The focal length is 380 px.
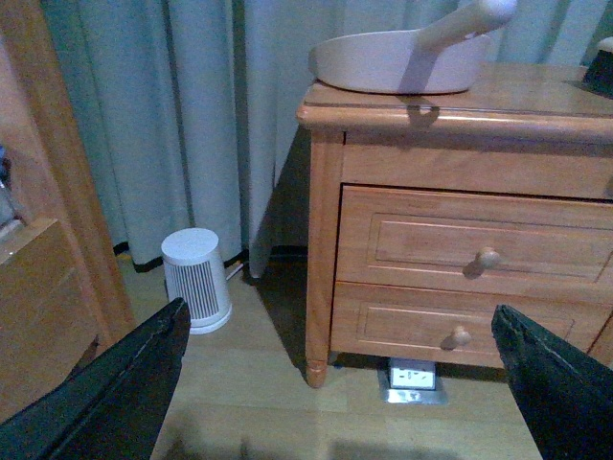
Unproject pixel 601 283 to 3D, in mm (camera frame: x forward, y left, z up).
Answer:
(461, -360, -58)

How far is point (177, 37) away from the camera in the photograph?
2.152ft

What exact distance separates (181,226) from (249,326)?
0.284 metres

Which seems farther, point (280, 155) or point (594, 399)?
point (280, 155)

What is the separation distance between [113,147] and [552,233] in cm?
74.6

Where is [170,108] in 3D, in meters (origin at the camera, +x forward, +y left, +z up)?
(0.765, 0.274, 0.255)

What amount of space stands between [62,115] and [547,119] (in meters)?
0.524

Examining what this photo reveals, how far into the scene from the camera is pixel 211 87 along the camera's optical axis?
0.706m

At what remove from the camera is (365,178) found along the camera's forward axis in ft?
1.390

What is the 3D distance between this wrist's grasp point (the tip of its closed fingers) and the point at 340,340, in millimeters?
503

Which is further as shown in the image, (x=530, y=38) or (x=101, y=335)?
(x=530, y=38)

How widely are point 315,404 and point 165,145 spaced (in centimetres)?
59.1

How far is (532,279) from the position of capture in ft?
1.547

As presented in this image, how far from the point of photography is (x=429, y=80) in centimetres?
41.5

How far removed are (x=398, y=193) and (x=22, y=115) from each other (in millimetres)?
412

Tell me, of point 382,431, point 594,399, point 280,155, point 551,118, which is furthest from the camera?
point 280,155

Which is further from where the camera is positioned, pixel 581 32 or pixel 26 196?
pixel 581 32

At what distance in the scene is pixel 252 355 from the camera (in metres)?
0.746

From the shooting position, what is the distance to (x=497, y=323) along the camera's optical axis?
0.326 feet

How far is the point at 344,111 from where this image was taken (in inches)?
14.86

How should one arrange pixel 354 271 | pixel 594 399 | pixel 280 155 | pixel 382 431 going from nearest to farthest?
pixel 594 399, pixel 354 271, pixel 382 431, pixel 280 155

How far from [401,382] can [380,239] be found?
331mm

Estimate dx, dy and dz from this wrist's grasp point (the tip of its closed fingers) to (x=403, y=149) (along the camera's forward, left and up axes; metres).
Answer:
(0.301, -0.094, 0.112)

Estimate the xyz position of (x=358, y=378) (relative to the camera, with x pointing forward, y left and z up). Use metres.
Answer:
(0.703, -0.097, -0.263)

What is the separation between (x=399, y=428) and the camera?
620 millimetres

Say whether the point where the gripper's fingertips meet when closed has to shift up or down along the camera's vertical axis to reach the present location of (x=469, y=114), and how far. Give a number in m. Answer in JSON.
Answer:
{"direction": "up", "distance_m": 0.139}

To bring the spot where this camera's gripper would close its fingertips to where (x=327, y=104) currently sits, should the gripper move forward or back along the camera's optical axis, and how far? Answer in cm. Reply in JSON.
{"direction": "forward", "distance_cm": 28.3}
